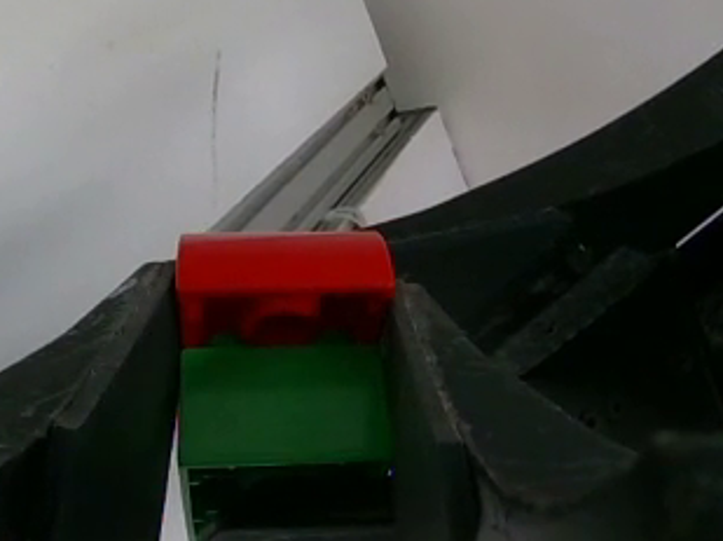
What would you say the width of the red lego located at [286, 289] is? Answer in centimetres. 1.7
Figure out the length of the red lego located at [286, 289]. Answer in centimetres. 3.2
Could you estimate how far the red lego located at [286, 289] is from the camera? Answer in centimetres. 13.7
